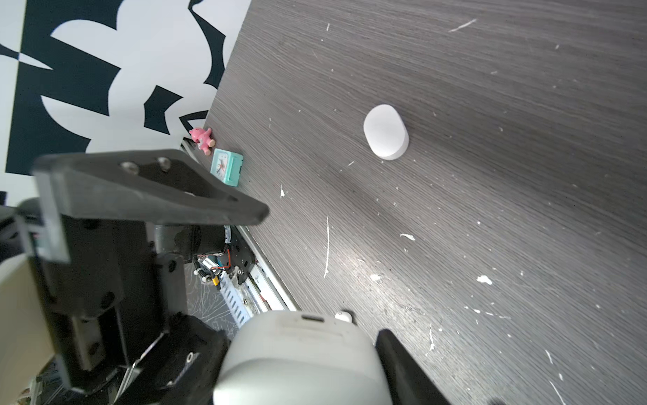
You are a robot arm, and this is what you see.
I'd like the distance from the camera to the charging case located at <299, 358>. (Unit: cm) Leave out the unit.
7
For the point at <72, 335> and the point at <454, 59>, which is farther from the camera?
point at <454, 59>
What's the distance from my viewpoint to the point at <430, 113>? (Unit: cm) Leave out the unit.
27
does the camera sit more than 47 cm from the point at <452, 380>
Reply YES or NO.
NO
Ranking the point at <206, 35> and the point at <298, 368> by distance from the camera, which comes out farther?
point at <206, 35>
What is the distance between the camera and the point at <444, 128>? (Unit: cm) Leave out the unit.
26
